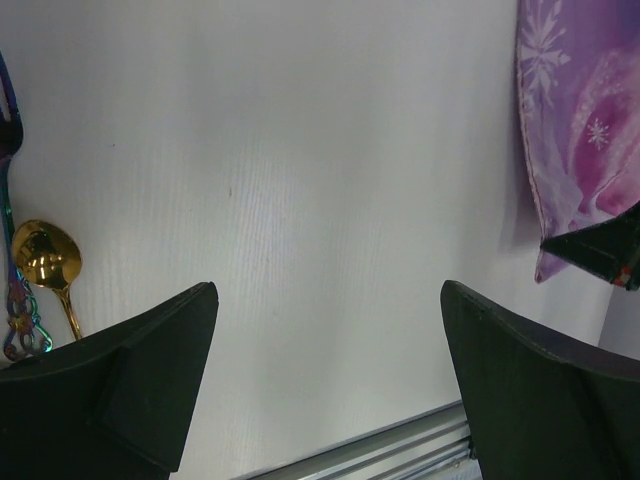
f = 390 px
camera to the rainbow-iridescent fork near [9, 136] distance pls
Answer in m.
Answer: Around 0.226 meters.
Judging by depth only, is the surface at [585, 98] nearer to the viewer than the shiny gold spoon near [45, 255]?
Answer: No.
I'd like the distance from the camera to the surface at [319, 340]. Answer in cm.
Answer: 38.3 centimeters, roughly.
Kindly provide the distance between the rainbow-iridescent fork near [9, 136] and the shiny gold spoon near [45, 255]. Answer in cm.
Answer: My estimate is 7.2 centimeters.
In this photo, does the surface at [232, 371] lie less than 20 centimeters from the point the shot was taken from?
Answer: No.
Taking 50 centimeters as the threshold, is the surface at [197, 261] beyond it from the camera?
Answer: No.
